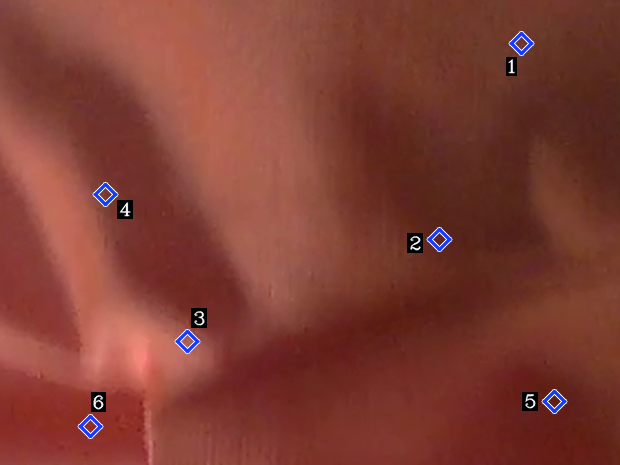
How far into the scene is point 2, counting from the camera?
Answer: Its depth is about 110 millimetres.
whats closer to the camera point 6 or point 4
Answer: The closer one is point 4.
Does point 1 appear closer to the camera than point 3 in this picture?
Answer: yes
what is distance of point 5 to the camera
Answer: I'd say 112 millimetres.
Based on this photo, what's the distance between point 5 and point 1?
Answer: Roughly 45 millimetres.
